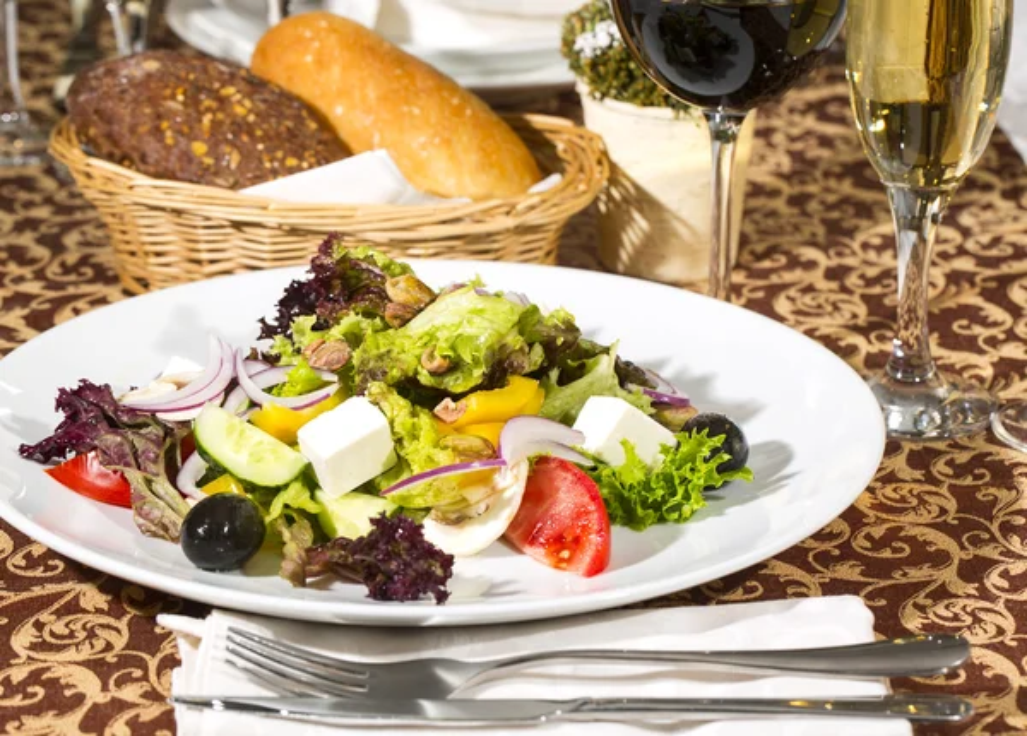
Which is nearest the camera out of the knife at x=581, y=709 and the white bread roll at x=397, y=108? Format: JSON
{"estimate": "knife"}
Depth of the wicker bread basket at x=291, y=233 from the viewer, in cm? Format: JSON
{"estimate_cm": 90.3}
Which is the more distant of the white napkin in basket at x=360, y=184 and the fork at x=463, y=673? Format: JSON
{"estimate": "white napkin in basket"}
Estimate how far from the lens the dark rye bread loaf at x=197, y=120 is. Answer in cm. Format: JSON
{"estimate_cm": 97.4}
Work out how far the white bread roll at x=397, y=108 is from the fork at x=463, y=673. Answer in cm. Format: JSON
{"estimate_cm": 40.9}
